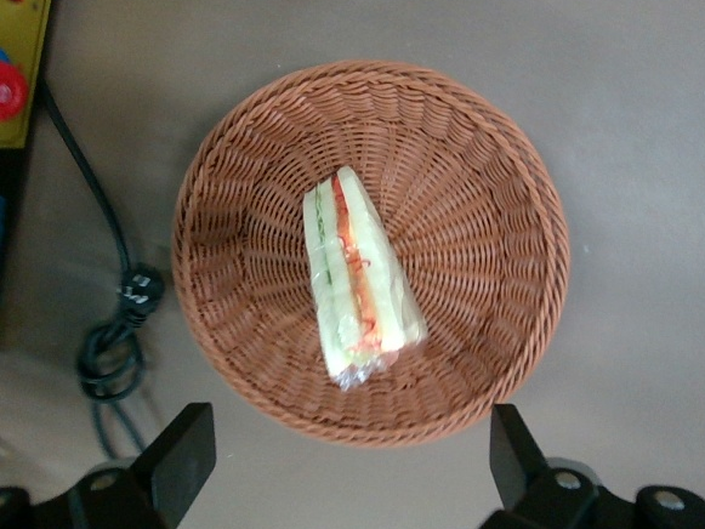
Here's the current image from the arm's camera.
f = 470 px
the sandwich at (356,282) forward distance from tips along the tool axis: 6 inches
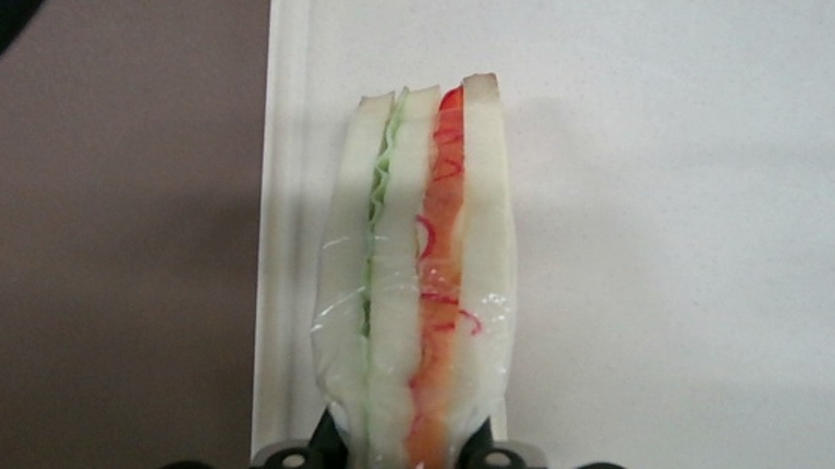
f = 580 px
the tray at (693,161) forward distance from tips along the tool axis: 2 inches
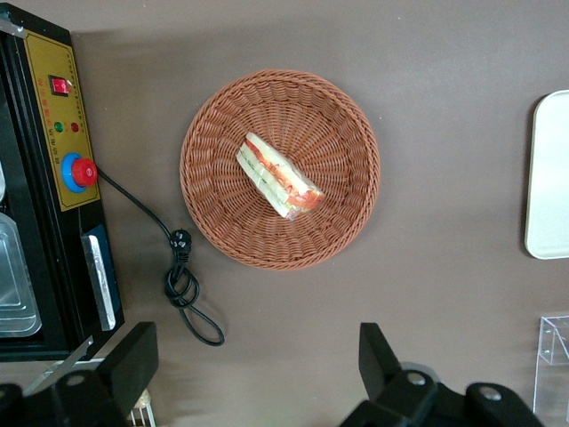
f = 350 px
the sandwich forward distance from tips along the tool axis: 12 inches
